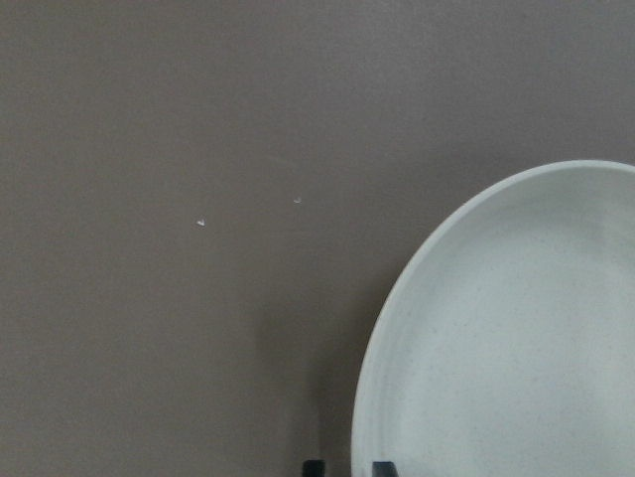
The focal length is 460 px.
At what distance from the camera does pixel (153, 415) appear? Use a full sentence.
Looking through the camera, pixel (153, 415) is about 15.8 cm away.
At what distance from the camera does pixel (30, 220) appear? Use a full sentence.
Looking through the camera, pixel (30, 220) is about 15.3 cm away.
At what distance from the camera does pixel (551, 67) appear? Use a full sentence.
Looking through the camera, pixel (551, 67) is about 20.8 cm away.
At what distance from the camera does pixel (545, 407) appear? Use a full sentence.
Looking through the camera, pixel (545, 407) is about 18.6 cm away.
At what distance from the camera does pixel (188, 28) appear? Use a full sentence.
Looking through the camera, pixel (188, 28) is about 17.0 cm away.
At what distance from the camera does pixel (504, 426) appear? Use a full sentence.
Looking through the camera, pixel (504, 426) is about 18.1 cm away.
